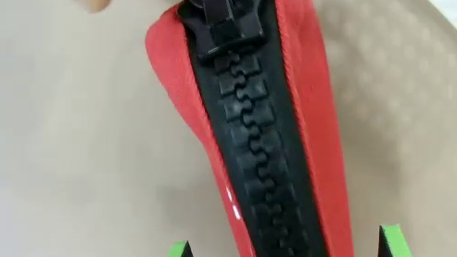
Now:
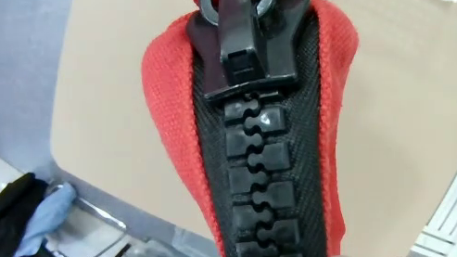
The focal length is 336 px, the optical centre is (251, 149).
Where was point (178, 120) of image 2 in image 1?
moved
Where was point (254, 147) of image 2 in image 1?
moved
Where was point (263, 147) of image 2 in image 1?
moved
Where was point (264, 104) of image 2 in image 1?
moved
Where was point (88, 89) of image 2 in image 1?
out of view
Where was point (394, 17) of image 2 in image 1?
[389, 67]
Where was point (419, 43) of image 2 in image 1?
[418, 129]
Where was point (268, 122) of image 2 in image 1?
moved
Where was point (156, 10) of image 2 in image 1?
out of view
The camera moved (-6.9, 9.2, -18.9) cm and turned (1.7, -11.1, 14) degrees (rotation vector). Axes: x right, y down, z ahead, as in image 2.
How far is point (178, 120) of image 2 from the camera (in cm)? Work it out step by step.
Same point in image 1: it moved, so can't triangulate
Depth ≈ 8.2 cm
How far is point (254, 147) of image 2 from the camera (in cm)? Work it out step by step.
Same point in image 1: it moved, so can't triangulate
Depth ≈ 7.0 cm
